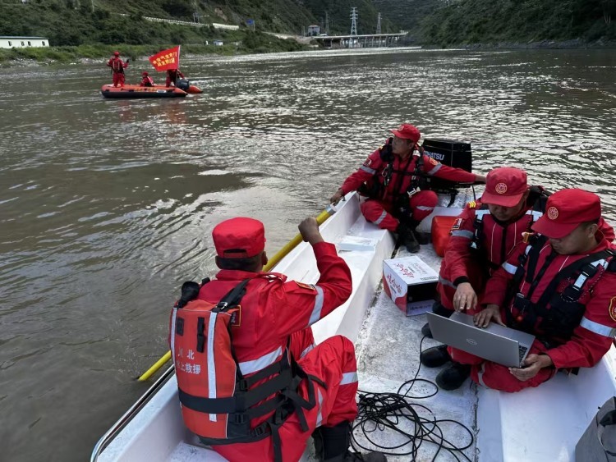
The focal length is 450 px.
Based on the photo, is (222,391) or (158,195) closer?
(222,391)

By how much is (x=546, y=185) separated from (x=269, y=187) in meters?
4.50

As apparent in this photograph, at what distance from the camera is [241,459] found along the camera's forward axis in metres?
1.75

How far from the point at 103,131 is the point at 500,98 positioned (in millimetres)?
12742

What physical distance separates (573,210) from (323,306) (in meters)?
1.15

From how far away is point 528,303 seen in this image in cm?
219

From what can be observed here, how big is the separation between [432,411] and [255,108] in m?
14.4

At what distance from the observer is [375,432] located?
2270mm

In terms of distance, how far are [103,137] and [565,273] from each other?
11.9 metres

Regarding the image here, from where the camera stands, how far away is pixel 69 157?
952cm

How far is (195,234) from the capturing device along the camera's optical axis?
5824mm

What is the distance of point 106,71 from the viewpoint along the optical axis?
1320 inches

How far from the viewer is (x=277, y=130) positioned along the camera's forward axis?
1205 cm

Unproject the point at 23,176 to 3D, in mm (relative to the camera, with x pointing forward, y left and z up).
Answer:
(8320, 5311, 1027)

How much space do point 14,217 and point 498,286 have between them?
6.56m

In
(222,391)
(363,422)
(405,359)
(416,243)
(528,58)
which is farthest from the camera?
(528,58)

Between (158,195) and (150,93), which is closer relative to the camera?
(158,195)

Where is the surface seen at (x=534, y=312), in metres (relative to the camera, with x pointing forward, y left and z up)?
(2.17, -1.10, -0.40)

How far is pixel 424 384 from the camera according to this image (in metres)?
2.57

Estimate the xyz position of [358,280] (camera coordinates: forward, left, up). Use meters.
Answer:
(3.37, -0.38, -0.37)

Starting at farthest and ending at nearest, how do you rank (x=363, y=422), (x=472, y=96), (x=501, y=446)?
(x=472, y=96)
(x=363, y=422)
(x=501, y=446)

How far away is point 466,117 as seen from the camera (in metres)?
12.5

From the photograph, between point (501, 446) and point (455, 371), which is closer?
point (501, 446)
